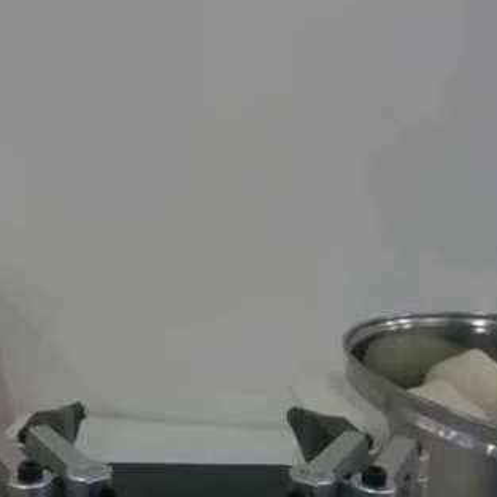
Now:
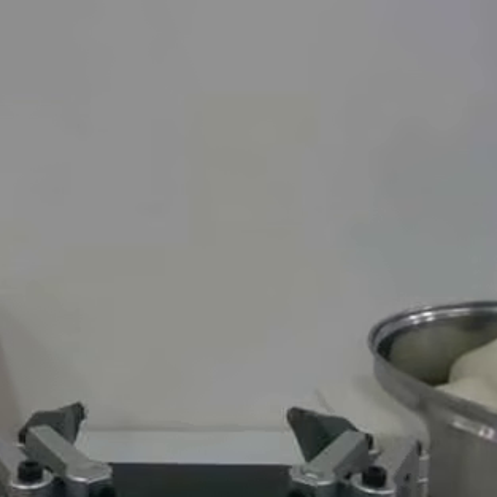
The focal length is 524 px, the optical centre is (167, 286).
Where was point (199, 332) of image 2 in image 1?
[187, 326]
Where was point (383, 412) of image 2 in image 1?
[351, 409]
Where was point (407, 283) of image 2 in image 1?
[394, 293]
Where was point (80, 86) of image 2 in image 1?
[88, 76]
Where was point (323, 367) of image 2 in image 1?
[306, 369]
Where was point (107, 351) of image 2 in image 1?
[96, 338]
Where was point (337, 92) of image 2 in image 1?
[339, 101]
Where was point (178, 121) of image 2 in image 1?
[182, 117]
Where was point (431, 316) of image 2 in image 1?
[407, 324]
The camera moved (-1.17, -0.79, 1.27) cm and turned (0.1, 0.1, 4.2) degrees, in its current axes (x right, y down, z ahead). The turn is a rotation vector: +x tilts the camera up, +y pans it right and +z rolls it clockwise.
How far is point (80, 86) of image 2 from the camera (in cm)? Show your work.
Same point in image 1: (88, 76)
Lens distortion: small
Corrected for the turn = (88, 76) rotated by (-0.1, -0.1, -4.2) degrees = (72, 83)
Shift in x = 72 − 80 = -8 px, too small to triangulate
Depth by eye ≈ 68.4 cm
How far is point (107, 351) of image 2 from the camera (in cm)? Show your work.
Same point in image 1: (96, 338)
Lens distortion: small
Corrected for the turn = (96, 338) rotated by (-0.1, -0.1, -4.2) degrees = (99, 344)
Shift in x = 99 − 107 = -8 px, too small to triangulate
Depth by eye ≈ 72.7 cm
